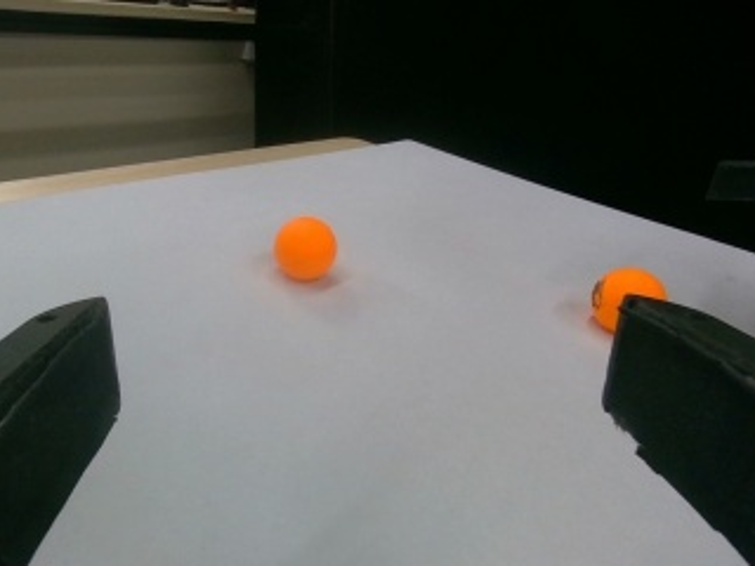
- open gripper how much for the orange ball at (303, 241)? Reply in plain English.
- Measured across, the orange ball at (303, 241) comes to 0.037 m.
